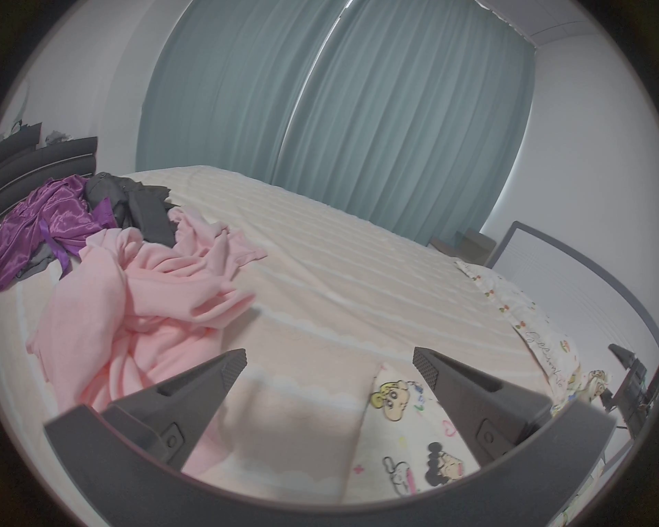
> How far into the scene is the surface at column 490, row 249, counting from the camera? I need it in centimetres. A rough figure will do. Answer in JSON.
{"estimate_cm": 98}
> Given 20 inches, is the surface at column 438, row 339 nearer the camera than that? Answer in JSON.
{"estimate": true}
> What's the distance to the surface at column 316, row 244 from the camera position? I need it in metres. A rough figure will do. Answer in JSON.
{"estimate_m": 0.42}
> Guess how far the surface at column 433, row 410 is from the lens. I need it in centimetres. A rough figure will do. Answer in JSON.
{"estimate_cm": 15}
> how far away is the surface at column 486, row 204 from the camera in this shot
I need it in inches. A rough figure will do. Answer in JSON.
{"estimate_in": 43}
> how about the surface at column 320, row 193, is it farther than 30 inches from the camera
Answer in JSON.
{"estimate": true}
